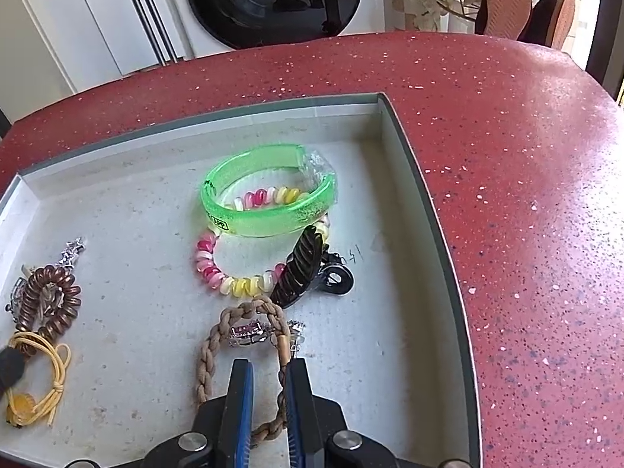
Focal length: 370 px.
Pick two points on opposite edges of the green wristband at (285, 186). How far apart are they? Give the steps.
Actual size ≈ 7.0 cm
Endpoints: (203, 207), (335, 174)
Size in the image = sqrt((335 - 203)^2 + (207 - 174)^2) = 136 px
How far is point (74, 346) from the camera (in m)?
0.183
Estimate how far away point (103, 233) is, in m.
0.224
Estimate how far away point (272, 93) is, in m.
0.280
